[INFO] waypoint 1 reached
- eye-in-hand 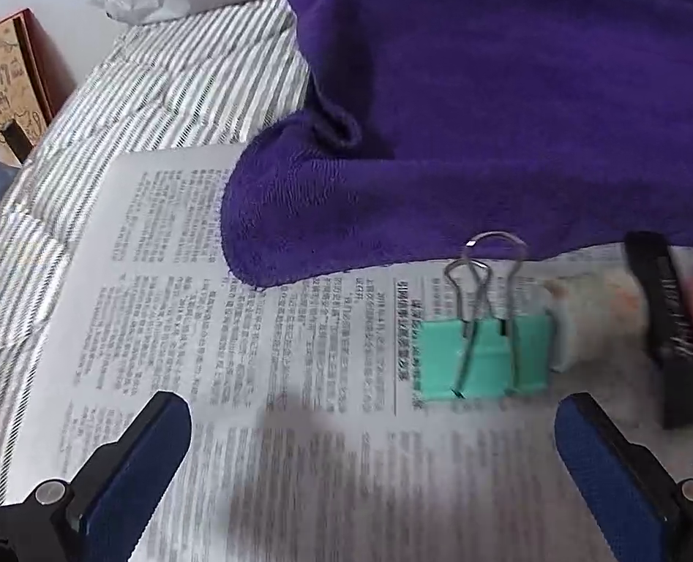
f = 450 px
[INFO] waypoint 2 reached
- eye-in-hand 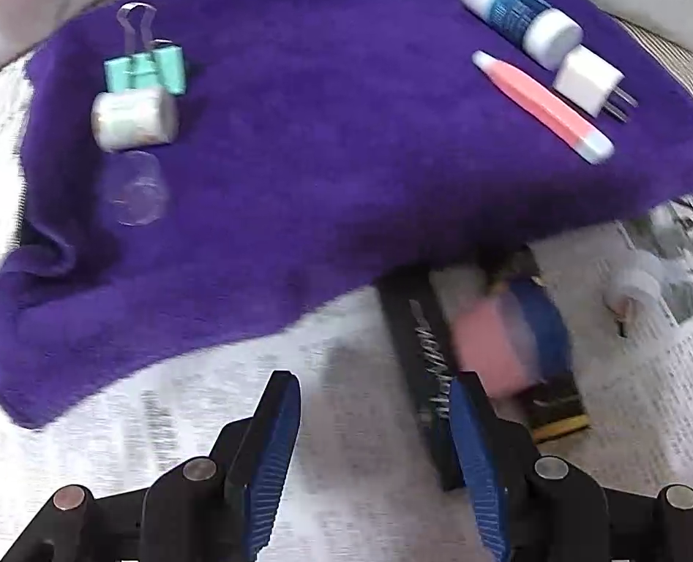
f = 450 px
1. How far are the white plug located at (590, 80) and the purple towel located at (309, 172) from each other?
0.155 m
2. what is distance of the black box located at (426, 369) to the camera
0.145 m
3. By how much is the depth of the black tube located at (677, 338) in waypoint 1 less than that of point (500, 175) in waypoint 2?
0.064 m
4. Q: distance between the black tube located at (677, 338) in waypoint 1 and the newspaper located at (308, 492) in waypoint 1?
0.134 m
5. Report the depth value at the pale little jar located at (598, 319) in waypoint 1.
0.119 m
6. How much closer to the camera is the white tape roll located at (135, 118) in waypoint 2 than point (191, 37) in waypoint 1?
0.121 m
